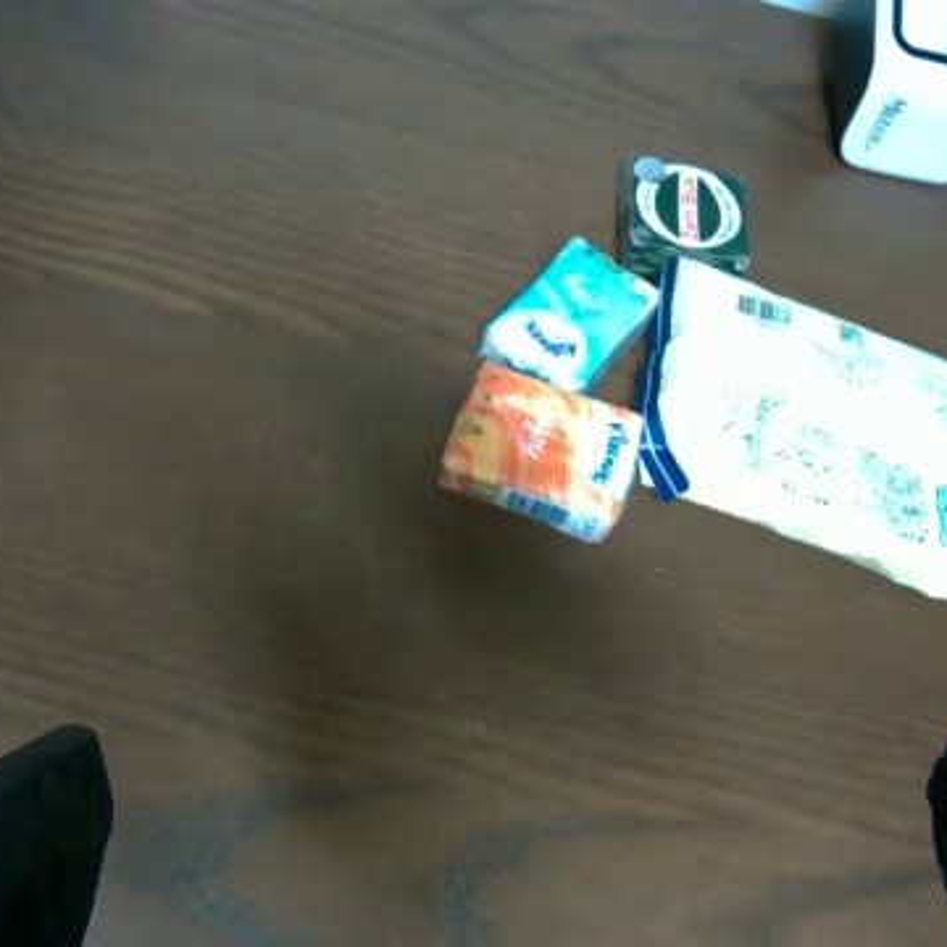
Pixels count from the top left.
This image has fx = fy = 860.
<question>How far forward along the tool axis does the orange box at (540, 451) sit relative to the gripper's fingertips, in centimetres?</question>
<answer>~24.3 centimetres</answer>
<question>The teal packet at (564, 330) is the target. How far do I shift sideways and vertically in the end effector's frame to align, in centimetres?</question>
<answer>right: 2.1 centimetres / down: 3.5 centimetres</answer>
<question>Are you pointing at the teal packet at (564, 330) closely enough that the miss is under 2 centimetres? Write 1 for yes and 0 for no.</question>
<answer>0</answer>
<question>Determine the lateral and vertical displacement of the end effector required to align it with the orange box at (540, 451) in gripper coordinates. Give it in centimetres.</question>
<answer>right: 1.1 centimetres / down: 7.1 centimetres</answer>
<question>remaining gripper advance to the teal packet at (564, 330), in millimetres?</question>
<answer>~289 millimetres</answer>
